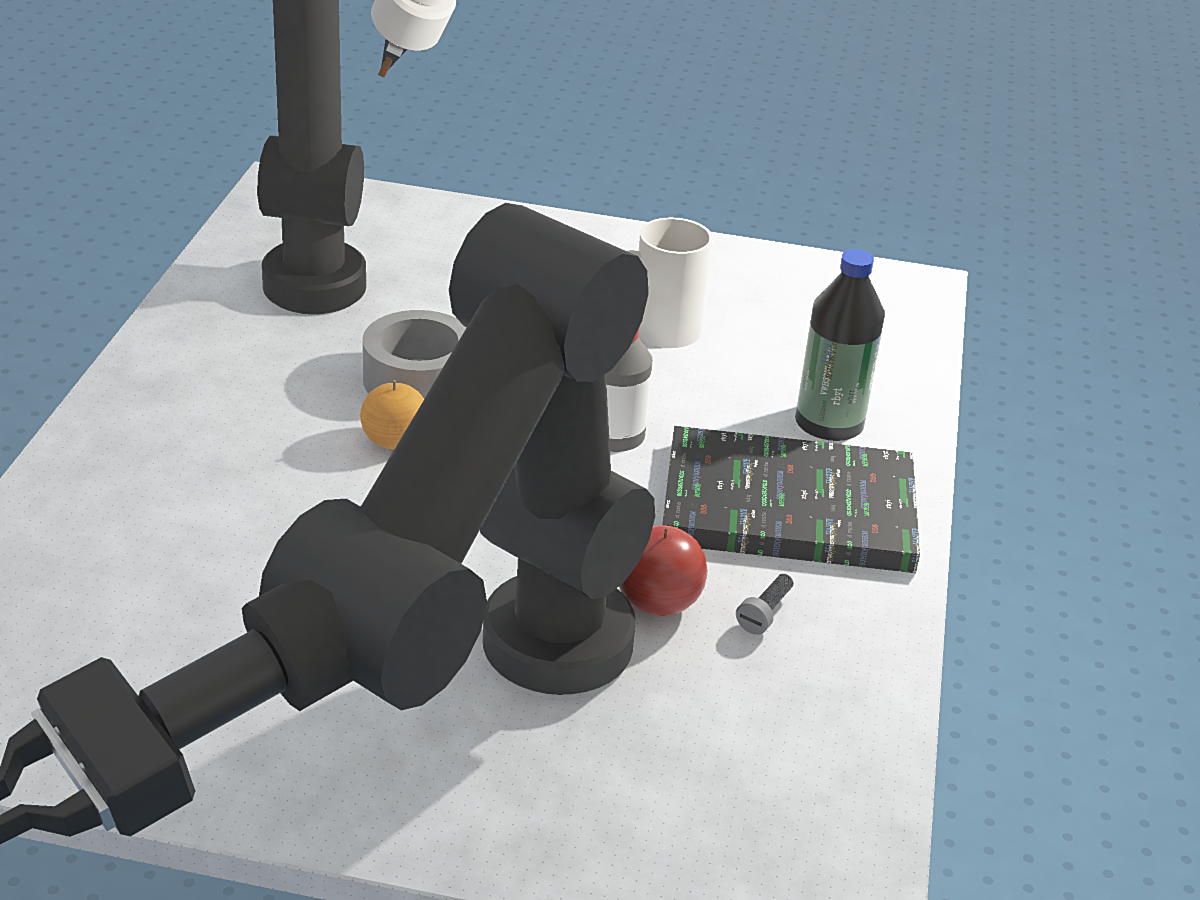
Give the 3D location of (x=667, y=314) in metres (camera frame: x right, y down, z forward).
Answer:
(0.069, -0.138, 1.832)

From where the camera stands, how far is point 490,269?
1.212 metres

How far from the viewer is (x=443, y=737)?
4.534 ft

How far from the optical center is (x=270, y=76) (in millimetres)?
3887

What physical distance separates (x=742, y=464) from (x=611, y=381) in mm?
143

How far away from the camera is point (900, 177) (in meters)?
3.696

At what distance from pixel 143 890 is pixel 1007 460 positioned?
4.989 feet

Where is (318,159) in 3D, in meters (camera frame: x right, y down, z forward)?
(-0.278, -0.287, 1.782)

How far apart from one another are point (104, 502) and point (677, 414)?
0.546 meters

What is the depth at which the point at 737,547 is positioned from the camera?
1.586m

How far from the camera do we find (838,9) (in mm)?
4414

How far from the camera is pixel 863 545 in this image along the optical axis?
157.6 centimetres

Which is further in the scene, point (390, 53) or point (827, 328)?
point (390, 53)

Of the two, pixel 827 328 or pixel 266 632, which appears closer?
pixel 266 632

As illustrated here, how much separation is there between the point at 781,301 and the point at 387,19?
21.18 inches

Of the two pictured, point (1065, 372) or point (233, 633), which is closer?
point (233, 633)

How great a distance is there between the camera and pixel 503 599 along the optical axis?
146.4cm

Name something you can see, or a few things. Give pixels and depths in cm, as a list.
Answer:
- bolt [762,606]: 148.8 cm
- mug [674,280]: 180.8 cm
